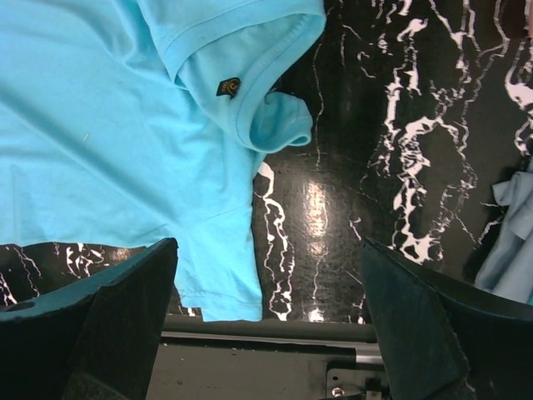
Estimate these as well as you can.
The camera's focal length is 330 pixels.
- If the camera panned left, would the cloth @ [505, 272]'s distance from the centre of the view grow?
- Yes.
- To set a cup down as far from the t-shirt @ [143, 118] as possible, which side of the image should it go on, left or right?
- Right.
